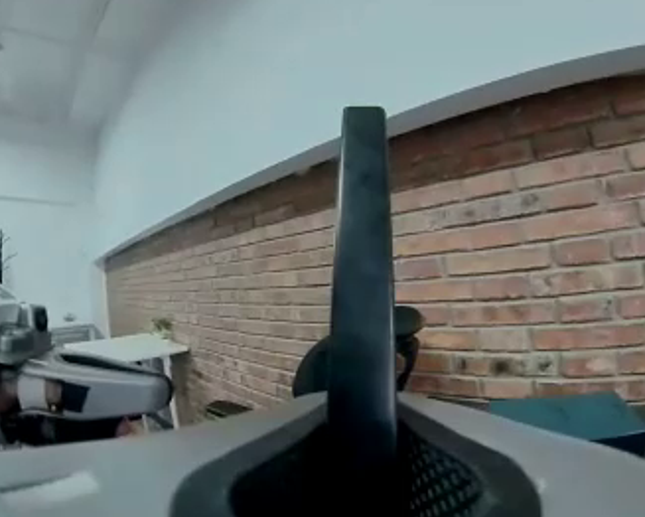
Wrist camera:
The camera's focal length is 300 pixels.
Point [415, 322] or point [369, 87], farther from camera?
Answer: Point [369, 87]
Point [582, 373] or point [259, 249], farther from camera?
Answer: Point [259, 249]
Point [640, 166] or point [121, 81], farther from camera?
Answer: Point [121, 81]
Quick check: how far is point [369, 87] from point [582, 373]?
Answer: About 78.8 cm
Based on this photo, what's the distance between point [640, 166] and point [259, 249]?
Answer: About 113.9 cm
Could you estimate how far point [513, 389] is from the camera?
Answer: About 55.0 cm
